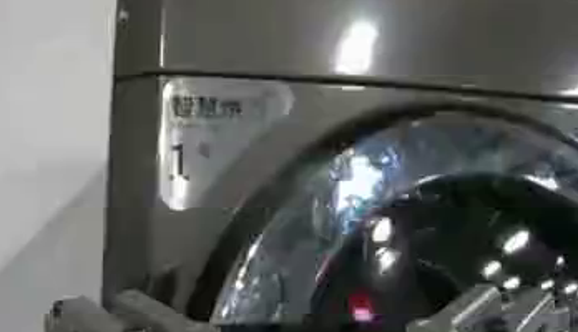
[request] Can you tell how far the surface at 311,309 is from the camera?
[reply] 18.4in.
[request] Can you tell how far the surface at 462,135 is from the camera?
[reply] 21.0in.
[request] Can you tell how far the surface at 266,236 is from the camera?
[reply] 18.2in.
